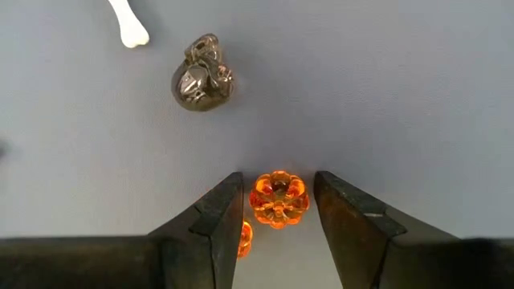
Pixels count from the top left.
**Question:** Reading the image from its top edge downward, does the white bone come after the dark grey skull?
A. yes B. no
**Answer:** B

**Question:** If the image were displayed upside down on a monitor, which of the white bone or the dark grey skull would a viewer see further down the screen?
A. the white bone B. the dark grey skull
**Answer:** A

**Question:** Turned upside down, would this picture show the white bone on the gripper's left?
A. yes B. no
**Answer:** B

